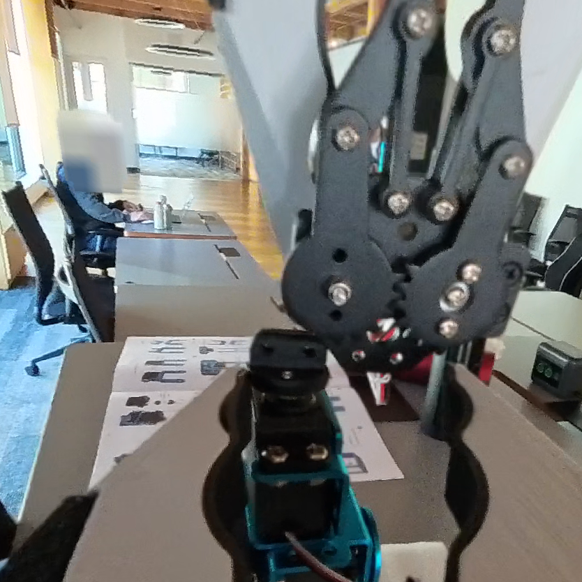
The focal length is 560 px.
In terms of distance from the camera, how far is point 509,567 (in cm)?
6.8

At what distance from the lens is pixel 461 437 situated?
9.8 cm

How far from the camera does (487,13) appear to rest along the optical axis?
0.12 meters

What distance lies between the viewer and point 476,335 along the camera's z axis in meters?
0.14

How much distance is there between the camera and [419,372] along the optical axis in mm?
731
